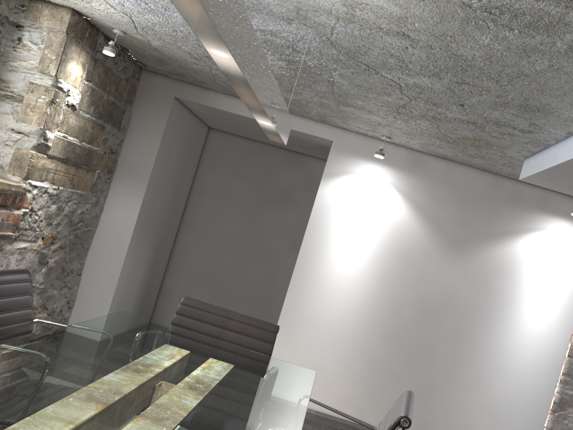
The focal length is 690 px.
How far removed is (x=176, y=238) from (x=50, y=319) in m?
1.94

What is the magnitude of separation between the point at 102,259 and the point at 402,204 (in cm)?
238

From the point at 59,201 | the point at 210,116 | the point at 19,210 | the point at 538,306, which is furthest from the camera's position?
the point at 210,116

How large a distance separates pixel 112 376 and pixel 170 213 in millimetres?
4387

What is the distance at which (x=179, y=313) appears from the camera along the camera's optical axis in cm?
318

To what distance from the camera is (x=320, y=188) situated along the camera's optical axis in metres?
5.34

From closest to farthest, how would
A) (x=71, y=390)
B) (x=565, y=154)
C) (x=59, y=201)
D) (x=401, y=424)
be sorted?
(x=71, y=390) → (x=401, y=424) → (x=565, y=154) → (x=59, y=201)

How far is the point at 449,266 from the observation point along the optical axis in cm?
522

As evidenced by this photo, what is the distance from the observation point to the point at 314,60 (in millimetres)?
3593

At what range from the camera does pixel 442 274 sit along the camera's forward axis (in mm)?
5228

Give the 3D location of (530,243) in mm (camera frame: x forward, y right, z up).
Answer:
(5180, 1871, -217)

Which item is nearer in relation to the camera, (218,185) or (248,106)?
(248,106)

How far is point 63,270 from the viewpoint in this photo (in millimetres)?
5089

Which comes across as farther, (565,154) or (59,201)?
(59,201)

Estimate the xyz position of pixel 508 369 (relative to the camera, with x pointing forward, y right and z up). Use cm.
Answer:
(515, 170, -118)

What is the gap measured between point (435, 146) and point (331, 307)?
1.47 metres

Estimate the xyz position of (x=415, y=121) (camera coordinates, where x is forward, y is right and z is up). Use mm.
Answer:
(4280, 808, 584)

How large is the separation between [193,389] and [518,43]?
5.37ft

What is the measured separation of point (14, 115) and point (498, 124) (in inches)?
110

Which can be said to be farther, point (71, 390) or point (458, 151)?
point (458, 151)

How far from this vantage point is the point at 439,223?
5.25 meters

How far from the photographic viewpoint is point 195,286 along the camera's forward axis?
22.2 ft

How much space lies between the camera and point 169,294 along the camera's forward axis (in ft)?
22.3
